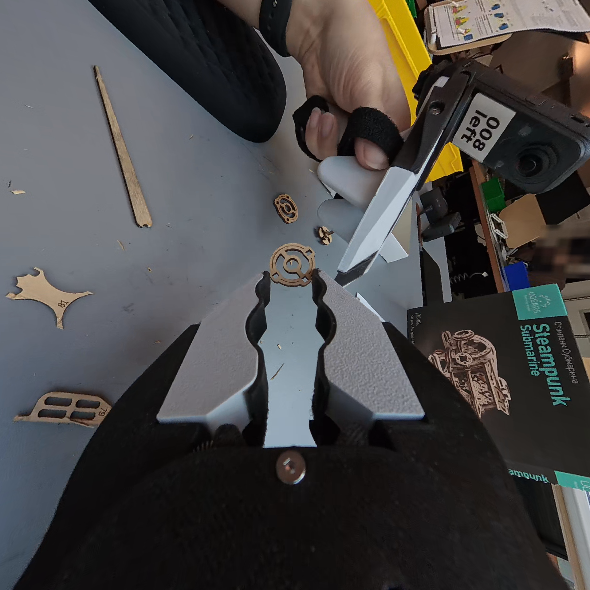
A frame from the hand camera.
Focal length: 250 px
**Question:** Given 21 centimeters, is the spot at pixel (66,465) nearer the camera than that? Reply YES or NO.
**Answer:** YES

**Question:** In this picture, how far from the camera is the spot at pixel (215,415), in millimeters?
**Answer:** 64 millimeters

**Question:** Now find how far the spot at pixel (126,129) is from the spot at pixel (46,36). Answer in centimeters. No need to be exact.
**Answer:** 6 centimeters

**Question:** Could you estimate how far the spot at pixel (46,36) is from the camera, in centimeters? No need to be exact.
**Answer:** 14 centimeters

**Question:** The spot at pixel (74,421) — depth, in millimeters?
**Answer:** 113 millimeters

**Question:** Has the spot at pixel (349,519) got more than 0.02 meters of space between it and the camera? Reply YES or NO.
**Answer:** YES

